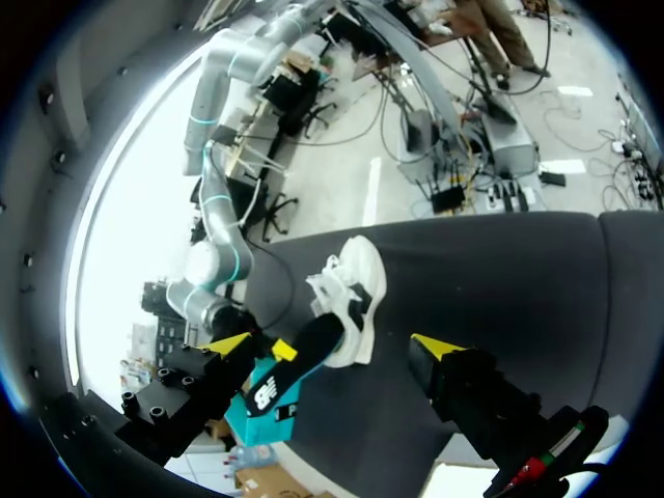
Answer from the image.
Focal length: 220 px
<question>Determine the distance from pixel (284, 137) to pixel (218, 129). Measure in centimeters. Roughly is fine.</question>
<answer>132</answer>
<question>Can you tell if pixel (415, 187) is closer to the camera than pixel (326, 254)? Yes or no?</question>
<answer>No.</answer>
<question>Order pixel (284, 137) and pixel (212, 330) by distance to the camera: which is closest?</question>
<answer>pixel (212, 330)</answer>
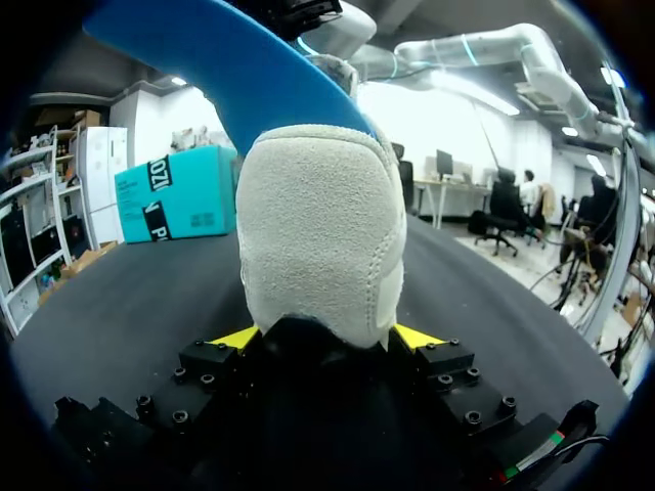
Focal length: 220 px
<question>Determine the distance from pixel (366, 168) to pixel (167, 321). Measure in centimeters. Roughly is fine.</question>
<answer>18</answer>
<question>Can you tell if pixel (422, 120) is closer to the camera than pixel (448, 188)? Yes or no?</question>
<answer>Yes.</answer>
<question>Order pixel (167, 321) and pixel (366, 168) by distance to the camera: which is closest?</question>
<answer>pixel (366, 168)</answer>
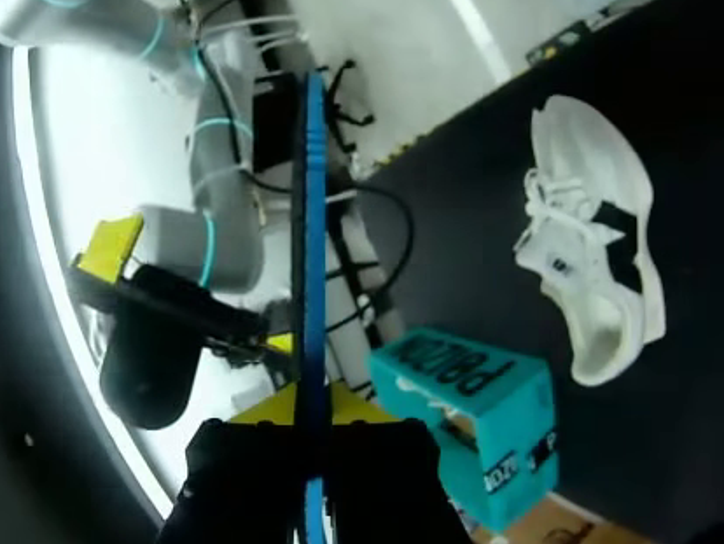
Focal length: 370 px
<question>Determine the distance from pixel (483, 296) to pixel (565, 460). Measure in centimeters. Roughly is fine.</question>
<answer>35</answer>
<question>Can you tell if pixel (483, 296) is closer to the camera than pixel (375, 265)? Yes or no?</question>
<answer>Yes.</answer>
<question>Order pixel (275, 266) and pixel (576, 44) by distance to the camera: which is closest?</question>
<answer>pixel (576, 44)</answer>
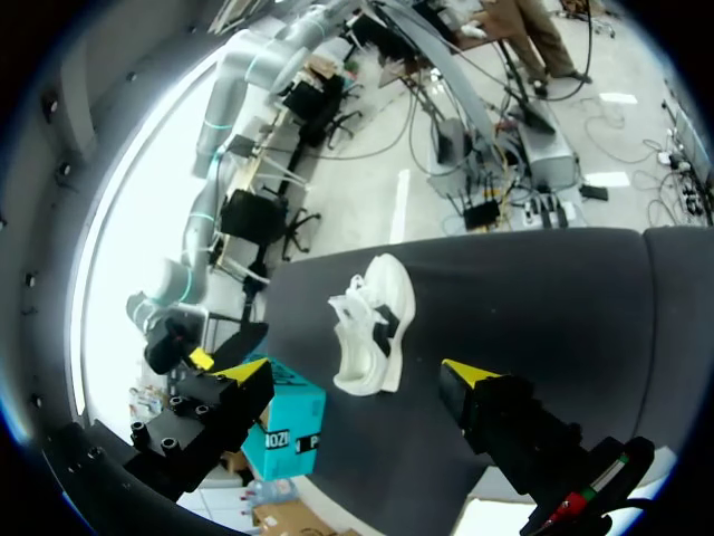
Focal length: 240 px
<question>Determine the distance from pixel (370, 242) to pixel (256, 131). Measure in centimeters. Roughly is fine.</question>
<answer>300</answer>
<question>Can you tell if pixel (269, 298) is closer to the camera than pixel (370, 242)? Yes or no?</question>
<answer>Yes.</answer>
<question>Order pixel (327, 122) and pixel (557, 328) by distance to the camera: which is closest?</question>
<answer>pixel (557, 328)</answer>
